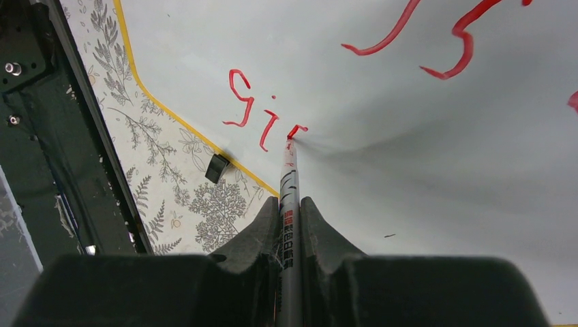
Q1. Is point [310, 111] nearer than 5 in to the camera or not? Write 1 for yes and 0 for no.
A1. 0

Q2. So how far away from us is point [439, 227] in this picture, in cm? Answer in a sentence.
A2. From the viewpoint of this photo, point [439, 227] is 17.3 cm away.

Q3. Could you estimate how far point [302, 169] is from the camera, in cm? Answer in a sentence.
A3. From where the picture was taken, point [302, 169] is about 21.0 cm away.

